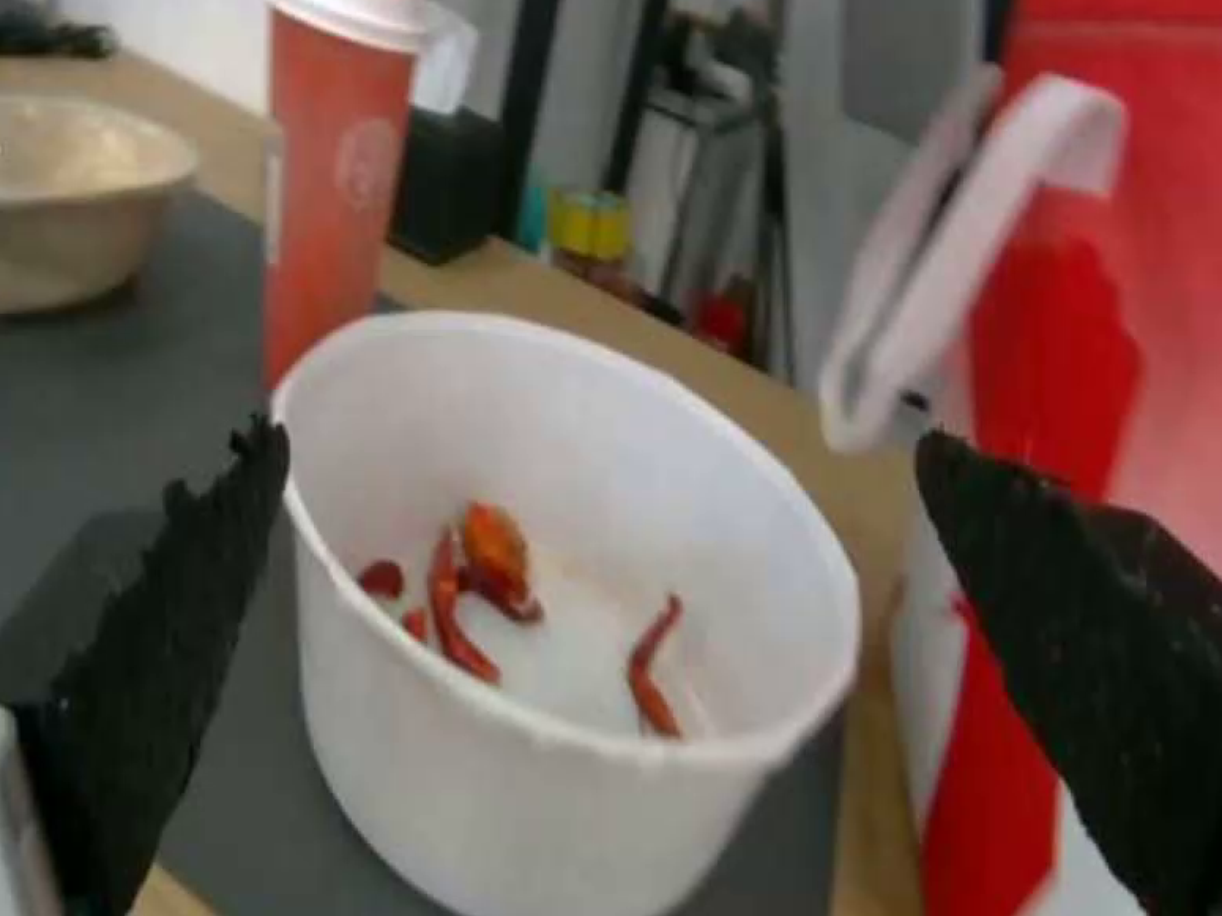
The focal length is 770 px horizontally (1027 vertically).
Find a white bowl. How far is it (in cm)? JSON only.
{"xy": [522, 801], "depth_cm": 21.9}
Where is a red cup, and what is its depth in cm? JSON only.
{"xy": [349, 32], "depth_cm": 37.1}
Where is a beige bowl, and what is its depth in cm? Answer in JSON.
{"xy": [22, 202], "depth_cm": 40.0}
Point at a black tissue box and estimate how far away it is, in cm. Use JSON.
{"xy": [448, 186], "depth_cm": 70.1}
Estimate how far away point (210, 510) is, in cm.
10.0
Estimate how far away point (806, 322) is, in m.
2.832
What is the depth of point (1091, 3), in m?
0.224
